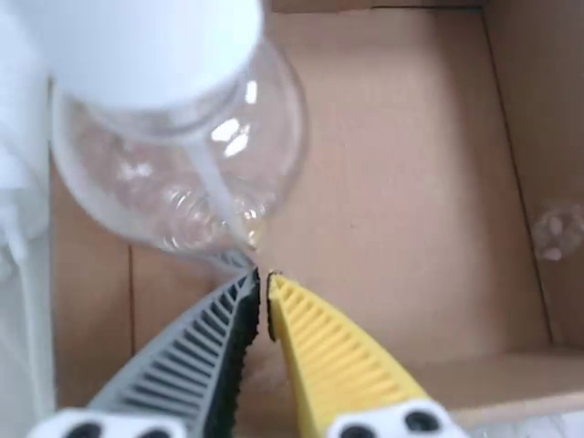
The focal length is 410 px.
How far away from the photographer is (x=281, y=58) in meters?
0.192

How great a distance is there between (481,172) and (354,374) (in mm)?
129

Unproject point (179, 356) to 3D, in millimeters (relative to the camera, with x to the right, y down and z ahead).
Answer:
(-26, 31, 93)

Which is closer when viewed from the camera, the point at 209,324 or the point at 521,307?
the point at 209,324

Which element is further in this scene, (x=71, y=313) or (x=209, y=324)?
(x=71, y=313)

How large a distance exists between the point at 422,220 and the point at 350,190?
0.108 feet

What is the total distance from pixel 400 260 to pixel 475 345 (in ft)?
0.142

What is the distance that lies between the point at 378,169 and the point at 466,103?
0.180 ft

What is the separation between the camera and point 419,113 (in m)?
0.191

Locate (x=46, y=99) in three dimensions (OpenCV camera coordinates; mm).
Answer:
(-107, -53, 179)

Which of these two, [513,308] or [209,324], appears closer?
[209,324]

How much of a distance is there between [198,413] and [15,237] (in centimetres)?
12.2

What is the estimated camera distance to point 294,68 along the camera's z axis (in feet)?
0.631

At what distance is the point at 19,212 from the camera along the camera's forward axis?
0.533 ft

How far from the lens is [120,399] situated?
82mm

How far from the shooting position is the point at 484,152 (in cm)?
18.6

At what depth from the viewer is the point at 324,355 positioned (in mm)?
97

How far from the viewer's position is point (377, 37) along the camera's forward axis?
201mm

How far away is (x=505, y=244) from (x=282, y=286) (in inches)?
4.19

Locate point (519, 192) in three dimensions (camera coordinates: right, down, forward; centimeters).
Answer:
(9.9, -1.2, 18.1)

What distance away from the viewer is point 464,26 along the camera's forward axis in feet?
0.667
